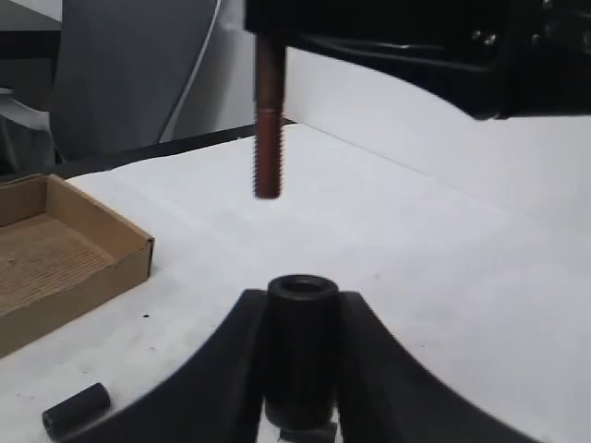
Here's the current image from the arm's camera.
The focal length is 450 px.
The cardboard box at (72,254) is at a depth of 406 mm.
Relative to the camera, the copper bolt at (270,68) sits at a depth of 125 mm.
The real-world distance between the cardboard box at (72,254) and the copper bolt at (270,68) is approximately 349 mm.
